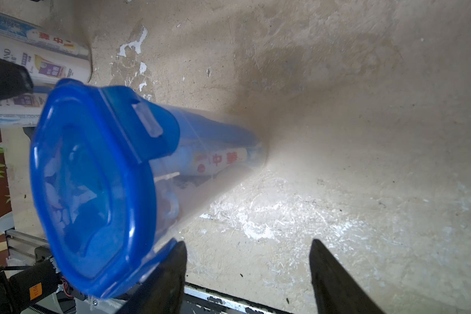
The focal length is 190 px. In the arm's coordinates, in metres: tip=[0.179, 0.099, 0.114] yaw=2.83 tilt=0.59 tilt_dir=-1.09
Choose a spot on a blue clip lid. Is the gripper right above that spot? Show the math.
Blue clip lid: at (101, 131)
Going straight down, the gripper lands at: (294, 190)
Gap right in the image: about -0.038 m
Gap up in the image: about 0.055 m
Image right, in the arm's axes = (cos(yaw), sin(yaw)) = (cos(2.83), sin(2.83)) = (-0.952, 0.307)
Image up, in the arm's axes = (-sin(yaw), cos(yaw)) = (-0.307, -0.952)
Move = gap right * image right + gap up * image up = -0.038 * (-0.952, 0.307) + 0.055 * (-0.307, -0.952) = (0.019, -0.064) m
Goal = tip + move = (0.179, 0.099) + (0.019, -0.064) = (0.198, 0.035) m
Length of the move = sqrt(0.019^2 + (-0.064)^2) = 0.067 m
Lined up (within 0.02 m)? 0.067 >= 0.02, so no
